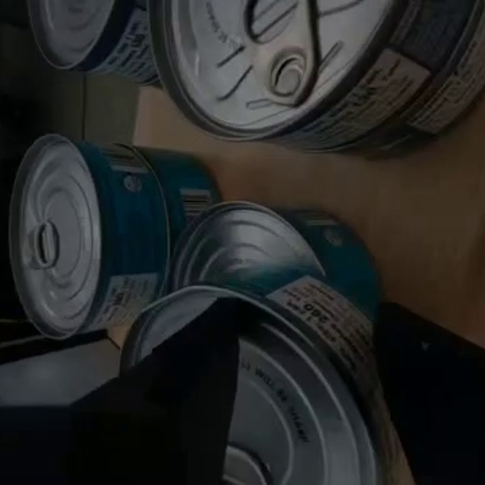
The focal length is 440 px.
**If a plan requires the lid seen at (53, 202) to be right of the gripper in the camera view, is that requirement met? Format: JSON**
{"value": "no"}

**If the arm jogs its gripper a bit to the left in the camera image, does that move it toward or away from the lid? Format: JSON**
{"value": "toward"}

